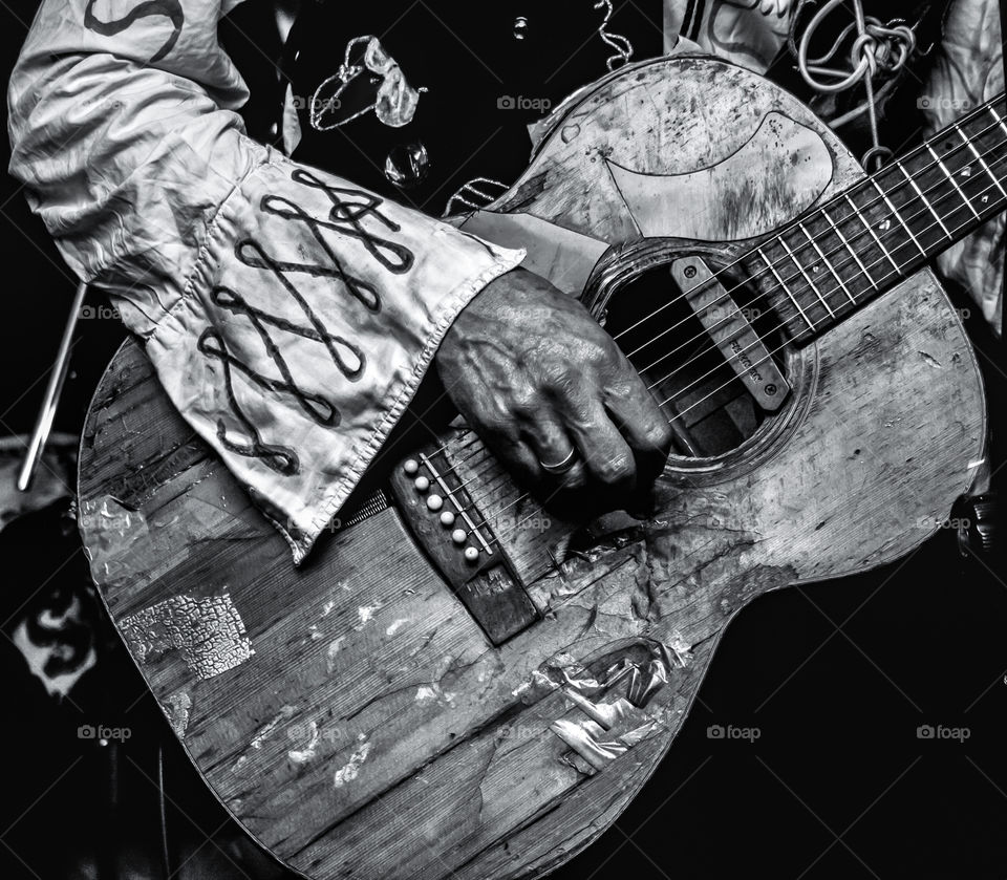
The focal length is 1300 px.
Distance, the guitar soundhole at (x=701, y=358) to the guitar bridge at (x=463, y=536), in mm? Roughly is fine. Tell me briefly.
Answer: It's about 172mm.
Estimate depth: the guitar bridge. Report lengths in mm. Roughly is fine. Tell me briefly.
Answer: It's 663mm away.
The guitar string at (x=807, y=245): less than 300mm from camera? Yes or no?
Answer: no
what is distance of the guitar soundhole to the camera
Report lengths in mm. Roughly is fine. Tell me briefly.
Answer: Roughly 723mm.
